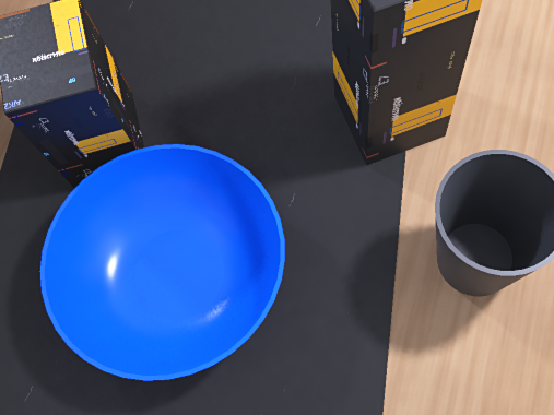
What's the depth to the point at [172, 46]? [metres] 0.623 m
Compute the depth of the cup at [498, 221] in camera coordinates. [metres] 0.522 m
how far is it the point at [46, 155] to the box at [401, 18]
[metres] 0.273 m
Measure the cup at [498, 221] to the bowl at [162, 262], straight line. [metres] 0.253 m
Does the box at [401, 18] lie farther from the camera than the point at [461, 201]? no
Could you estimate how far the point at [127, 118] is from the camera? [metres] 0.547 m
Is the point at [460, 35] nearer the camera than the bowl at [162, 262] is? yes
